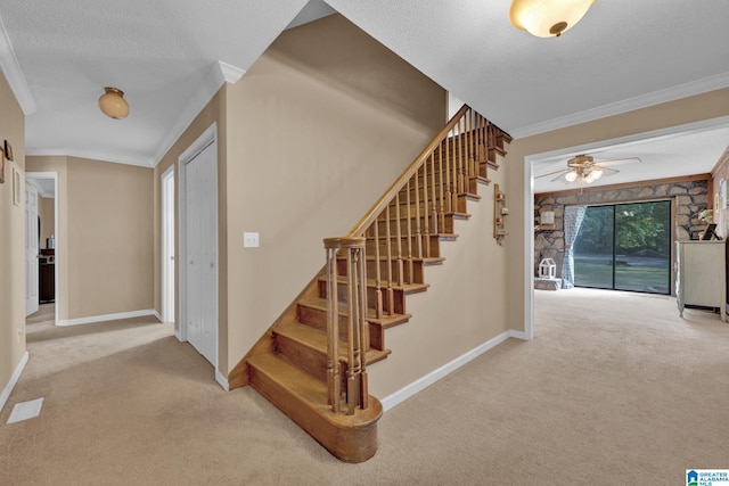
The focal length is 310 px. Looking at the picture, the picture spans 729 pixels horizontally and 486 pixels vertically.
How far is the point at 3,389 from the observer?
2.13 m

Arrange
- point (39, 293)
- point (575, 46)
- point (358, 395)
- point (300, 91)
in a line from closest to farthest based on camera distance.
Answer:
point (358, 395)
point (575, 46)
point (300, 91)
point (39, 293)

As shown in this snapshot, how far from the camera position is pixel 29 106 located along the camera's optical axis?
2727 mm

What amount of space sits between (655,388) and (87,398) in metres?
4.06

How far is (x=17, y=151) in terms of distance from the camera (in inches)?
102

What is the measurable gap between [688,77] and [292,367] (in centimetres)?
370

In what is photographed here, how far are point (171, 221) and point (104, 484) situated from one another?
3408 mm

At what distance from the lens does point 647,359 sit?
2.89m

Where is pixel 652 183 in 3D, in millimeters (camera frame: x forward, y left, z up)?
(6469, -5938, 1223)

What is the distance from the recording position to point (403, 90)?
3.76m

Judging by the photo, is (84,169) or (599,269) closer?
(84,169)

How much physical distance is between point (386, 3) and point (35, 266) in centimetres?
666

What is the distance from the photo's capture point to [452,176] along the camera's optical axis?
3.19 metres

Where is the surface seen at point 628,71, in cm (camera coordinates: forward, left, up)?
(232, -195, 127)

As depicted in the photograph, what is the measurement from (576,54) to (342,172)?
78.2 inches

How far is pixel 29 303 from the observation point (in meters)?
4.74

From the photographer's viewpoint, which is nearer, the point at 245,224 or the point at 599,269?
the point at 245,224

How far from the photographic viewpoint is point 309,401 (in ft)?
5.85

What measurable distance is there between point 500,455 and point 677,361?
97.1 inches

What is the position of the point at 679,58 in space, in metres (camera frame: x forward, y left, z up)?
(2.17, -2.18, 1.28)

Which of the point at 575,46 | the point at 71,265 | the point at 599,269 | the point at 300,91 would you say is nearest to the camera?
the point at 575,46

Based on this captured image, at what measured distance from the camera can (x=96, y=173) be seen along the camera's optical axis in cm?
433

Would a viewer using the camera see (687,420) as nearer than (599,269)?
Yes
